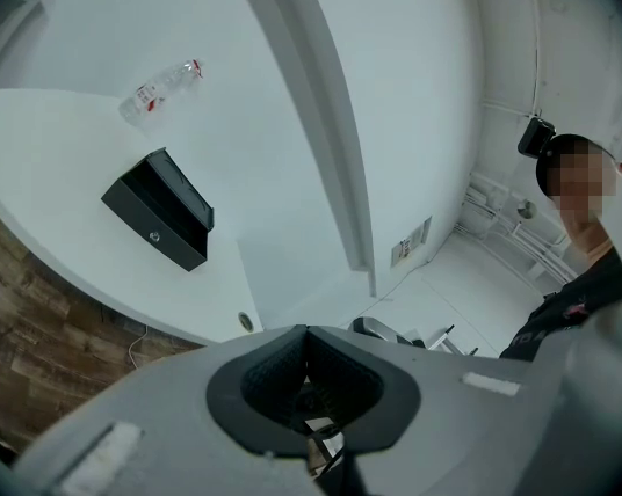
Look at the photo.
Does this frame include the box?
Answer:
yes
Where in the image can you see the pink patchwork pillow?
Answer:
pink patchwork pillow not visible
